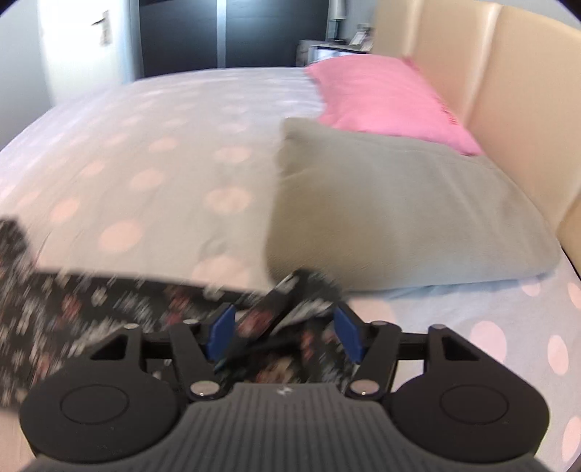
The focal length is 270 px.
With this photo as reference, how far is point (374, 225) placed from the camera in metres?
0.30

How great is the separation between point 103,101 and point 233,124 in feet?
2.42

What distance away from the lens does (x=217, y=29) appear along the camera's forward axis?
1580 mm

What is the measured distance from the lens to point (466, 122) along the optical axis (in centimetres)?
68.3

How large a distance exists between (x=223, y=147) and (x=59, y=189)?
0.37m

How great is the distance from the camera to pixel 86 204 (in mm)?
382

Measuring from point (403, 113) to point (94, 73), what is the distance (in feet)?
7.82

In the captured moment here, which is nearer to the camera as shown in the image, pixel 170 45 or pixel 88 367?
pixel 88 367

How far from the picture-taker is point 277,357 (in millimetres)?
242

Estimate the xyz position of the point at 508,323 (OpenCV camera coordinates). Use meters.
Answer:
(0.302, 0.106, 0.272)

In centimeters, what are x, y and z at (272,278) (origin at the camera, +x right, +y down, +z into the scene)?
(-1.5, 3.4, 28.9)

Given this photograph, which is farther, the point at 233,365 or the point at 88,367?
the point at 233,365

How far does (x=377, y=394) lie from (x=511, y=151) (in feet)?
2.61

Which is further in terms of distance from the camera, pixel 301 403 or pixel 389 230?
pixel 389 230

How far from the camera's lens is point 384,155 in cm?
38.7

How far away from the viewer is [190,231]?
358 mm

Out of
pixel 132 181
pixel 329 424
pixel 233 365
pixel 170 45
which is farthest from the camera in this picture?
pixel 170 45

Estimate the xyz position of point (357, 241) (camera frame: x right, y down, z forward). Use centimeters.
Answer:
(7.6, -0.5, 29.1)

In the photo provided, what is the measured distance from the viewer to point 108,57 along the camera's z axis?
1.45 metres

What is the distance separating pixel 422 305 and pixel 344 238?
0.426 feet

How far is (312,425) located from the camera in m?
0.04

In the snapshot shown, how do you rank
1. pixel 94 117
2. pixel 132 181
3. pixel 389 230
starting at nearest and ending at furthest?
pixel 389 230 < pixel 132 181 < pixel 94 117

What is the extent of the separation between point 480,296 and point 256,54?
2.22 meters
